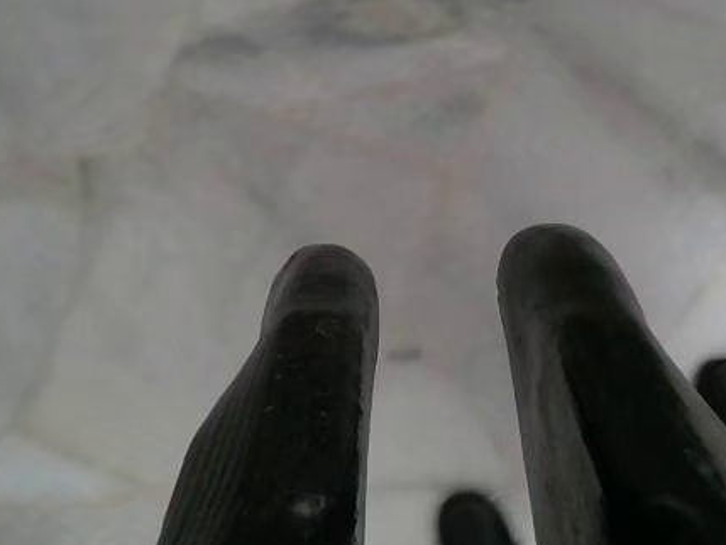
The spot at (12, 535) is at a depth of 0.69 m.
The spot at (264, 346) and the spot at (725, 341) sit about 0.68 m from each other.
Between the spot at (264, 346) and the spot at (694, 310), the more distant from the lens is the spot at (694, 310).
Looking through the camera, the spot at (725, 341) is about 0.65 m away.
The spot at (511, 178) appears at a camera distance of 0.68 m.
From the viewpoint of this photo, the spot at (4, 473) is 0.69 m away.
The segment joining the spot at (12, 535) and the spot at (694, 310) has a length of 0.70 m.
